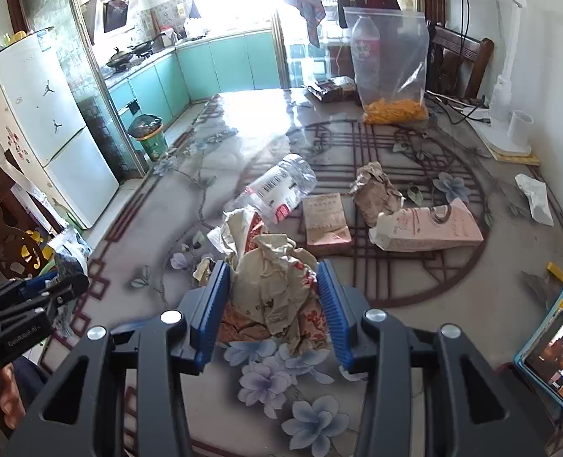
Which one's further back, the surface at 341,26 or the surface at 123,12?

surface at 123,12

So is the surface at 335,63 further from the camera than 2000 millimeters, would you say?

No.

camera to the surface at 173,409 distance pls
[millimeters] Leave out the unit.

47

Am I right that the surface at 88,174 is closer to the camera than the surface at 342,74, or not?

No.

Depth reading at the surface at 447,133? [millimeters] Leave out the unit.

466

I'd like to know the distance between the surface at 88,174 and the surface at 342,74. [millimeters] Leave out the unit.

1764

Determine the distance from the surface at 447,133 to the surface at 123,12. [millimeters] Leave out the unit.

3047

